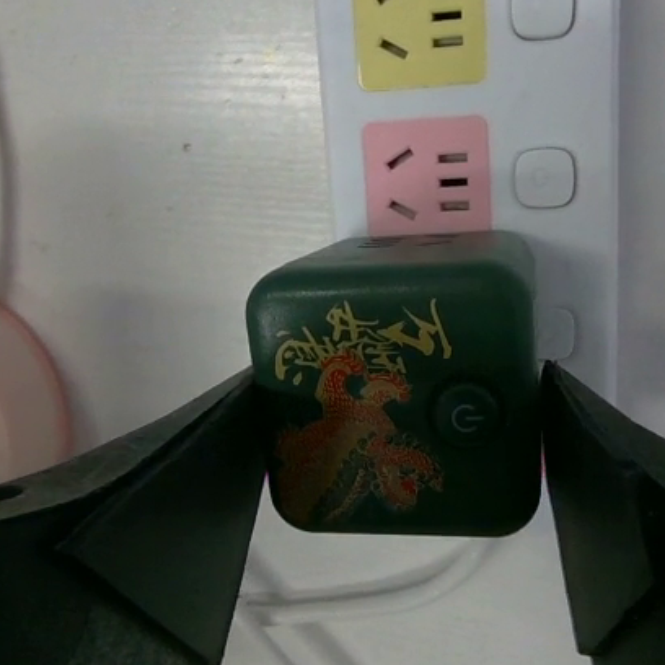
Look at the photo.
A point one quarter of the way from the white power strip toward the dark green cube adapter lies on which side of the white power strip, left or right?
left
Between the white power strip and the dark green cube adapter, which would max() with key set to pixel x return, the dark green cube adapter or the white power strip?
the white power strip
